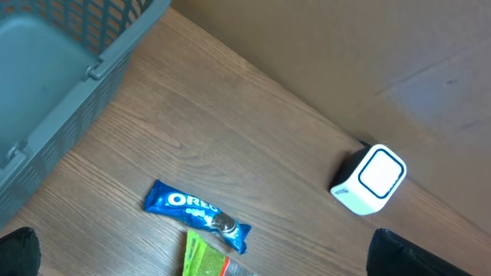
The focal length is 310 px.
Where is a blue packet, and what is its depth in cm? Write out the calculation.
Pixel: (169, 202)
Edges: (149, 193), (245, 237)
Size in the image = sqrt((245 - 149)^2 + (237 - 193)^2) = 106 px
Real size ≈ 17.9 cm
Depth = focal length * real size / size in the image = 310 * 17.9 / 106 = 52.3 cm
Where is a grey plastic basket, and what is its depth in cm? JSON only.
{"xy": [17, 34], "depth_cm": 54.8}
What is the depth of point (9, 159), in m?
0.253
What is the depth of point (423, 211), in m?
0.714
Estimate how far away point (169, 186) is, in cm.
53.9
